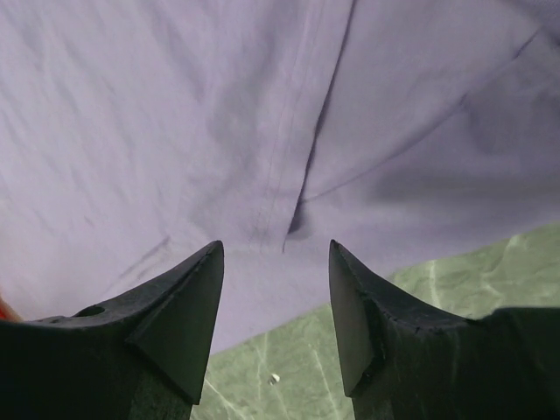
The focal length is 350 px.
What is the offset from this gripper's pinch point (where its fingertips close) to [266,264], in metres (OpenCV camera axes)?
(-0.008, 0.020, 0.084)

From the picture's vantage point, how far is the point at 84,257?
347 millimetres

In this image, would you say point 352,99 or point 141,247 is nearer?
point 352,99

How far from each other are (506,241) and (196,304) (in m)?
0.140

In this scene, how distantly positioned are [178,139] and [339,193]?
0.113 m

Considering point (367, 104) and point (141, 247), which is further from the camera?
point (141, 247)

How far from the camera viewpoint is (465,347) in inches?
1.59

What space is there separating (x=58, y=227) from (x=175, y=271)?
309mm

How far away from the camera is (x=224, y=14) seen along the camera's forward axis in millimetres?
177

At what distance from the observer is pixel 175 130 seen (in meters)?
0.223

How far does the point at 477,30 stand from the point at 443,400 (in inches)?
5.46

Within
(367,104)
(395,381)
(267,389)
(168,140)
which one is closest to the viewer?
(395,381)

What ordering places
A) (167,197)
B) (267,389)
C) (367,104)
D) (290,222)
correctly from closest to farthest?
1. (367,104)
2. (290,222)
3. (167,197)
4. (267,389)

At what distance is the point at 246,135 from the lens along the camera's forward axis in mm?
200

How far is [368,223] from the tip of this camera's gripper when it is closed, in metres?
0.062

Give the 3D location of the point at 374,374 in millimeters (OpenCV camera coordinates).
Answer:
(18, 35, 72)

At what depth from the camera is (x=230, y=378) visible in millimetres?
311

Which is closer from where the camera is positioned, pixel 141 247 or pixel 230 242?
pixel 230 242

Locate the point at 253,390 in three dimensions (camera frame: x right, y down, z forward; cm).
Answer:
(-3.0, 16.1, 30.2)

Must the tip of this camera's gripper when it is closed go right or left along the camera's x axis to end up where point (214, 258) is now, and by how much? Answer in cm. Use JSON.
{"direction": "left", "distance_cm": 2.2}

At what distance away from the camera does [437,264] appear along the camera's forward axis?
0.177 metres

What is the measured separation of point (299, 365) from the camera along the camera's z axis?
25.9 cm

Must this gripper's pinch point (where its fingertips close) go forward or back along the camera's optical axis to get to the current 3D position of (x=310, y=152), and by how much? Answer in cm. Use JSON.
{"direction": "forward", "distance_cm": 3.6}

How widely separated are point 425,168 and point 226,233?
137 mm

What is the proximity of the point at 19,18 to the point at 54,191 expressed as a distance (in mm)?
144

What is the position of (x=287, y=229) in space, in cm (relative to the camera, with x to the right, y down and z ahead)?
(0.0, 1.3, 21.3)

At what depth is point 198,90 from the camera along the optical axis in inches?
7.98
